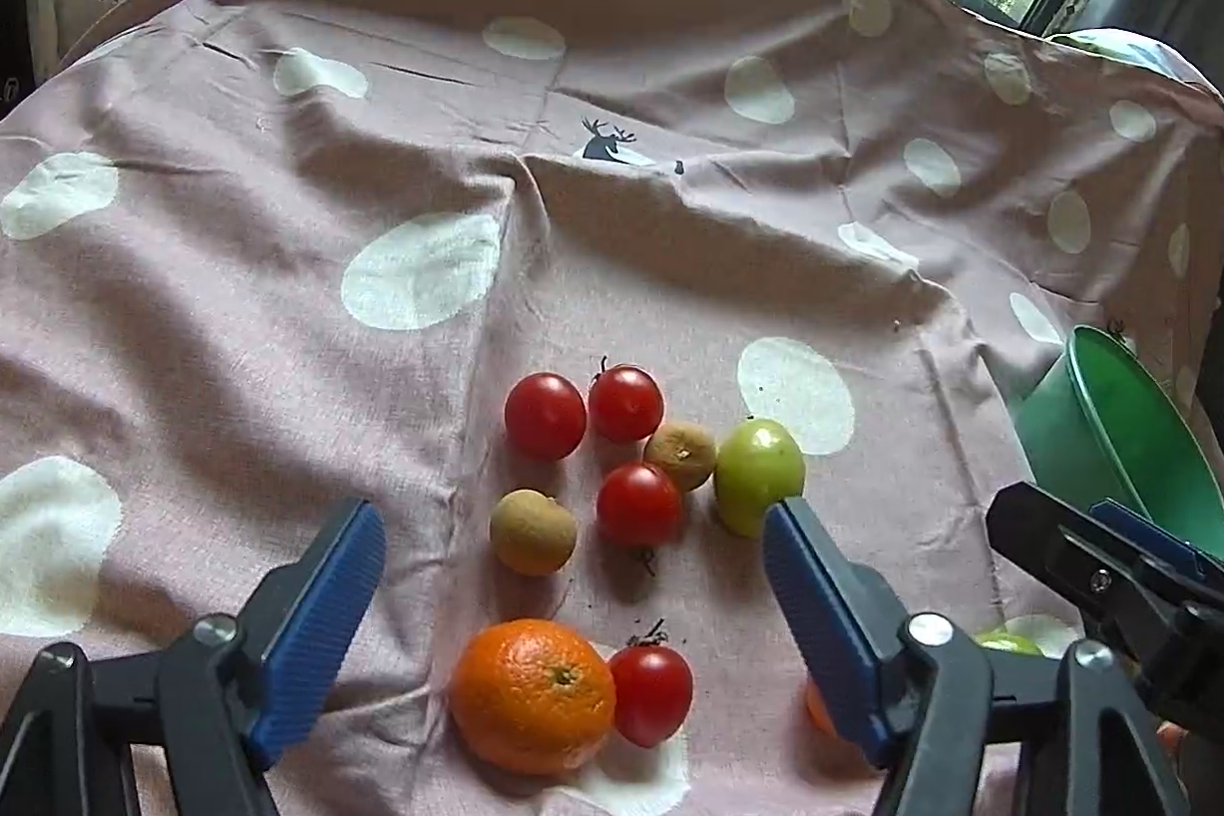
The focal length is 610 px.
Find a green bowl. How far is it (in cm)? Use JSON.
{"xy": [1098, 431], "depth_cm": 20.3}
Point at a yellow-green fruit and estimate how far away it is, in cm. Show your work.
Pixel: (533, 530)
Endpoints: (492, 514), (570, 553)
Size in pixels = sqrt((570 - 492)^2 + (553 - 514)^2) = 87 px
Actual size ≈ 2.6 cm
Depth = focal length * actual size / size in pixels = 610 * 2.6 / 87 = 18.2 cm
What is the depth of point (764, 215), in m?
0.325
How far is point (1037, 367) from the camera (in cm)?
34.2
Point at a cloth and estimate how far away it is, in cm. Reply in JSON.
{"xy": [500, 102], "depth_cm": 36.8}
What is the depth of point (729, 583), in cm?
20.1
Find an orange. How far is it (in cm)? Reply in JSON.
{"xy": [528, 691], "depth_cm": 12.6}
